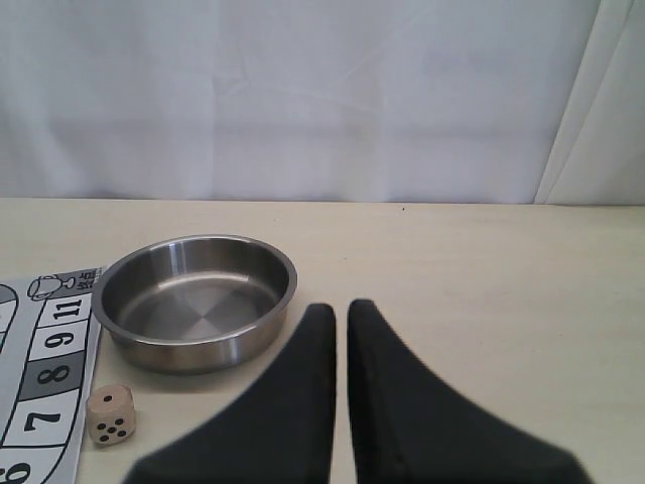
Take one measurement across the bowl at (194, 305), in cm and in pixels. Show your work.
Actual span ≈ 16.4 cm
Edges: (92, 304), (287, 304)
Span in pixels = 287 - 92 = 195 px
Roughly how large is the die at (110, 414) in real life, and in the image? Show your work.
Actual span ≈ 4.0 cm
Edges: (104, 386), (116, 443)
Span in pixels = sqrt((116 - 104)^2 + (443 - 386)^2) = 58 px
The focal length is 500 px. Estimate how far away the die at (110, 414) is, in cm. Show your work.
Distance = focal length * actual span / span in pixels = 500 * 4.0 / 58 = 34.5 cm
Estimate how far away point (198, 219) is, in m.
0.679
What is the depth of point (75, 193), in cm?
73.1
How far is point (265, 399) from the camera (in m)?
0.074
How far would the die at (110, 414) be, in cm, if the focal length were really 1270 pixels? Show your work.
Distance = focal length * actual span / span in pixels = 1270 * 4.0 / 58 = 87.6 cm
